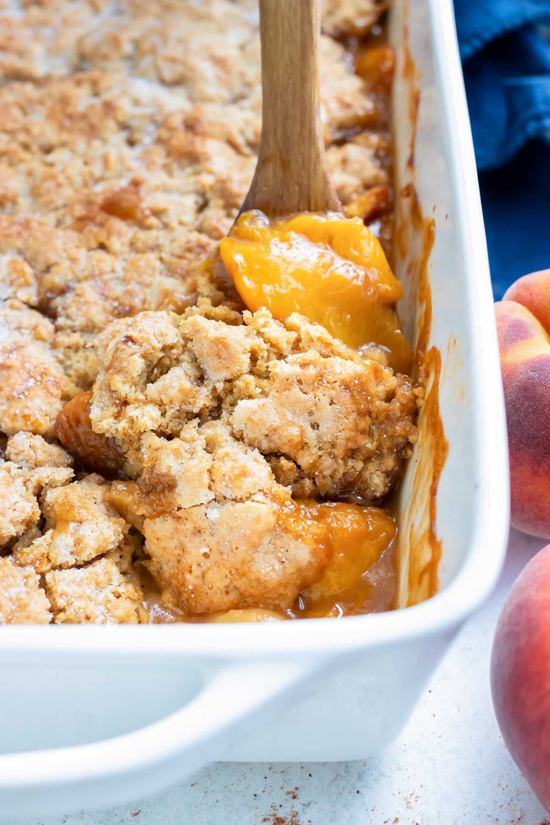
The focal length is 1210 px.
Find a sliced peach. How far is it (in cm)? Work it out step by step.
Location: (319, 277)
Endpoints: (232, 233), (410, 348)
Apparent size = √((410 − 232)² + (348 − 233)²) = 212 px
Real size ≈ 6.3 cm
Distance = focal length × real size / apparent size = 1210 × 6.3 / 212 = 36.0 cm
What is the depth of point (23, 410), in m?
0.352
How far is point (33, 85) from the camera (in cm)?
43.8
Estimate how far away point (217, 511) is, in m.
0.324
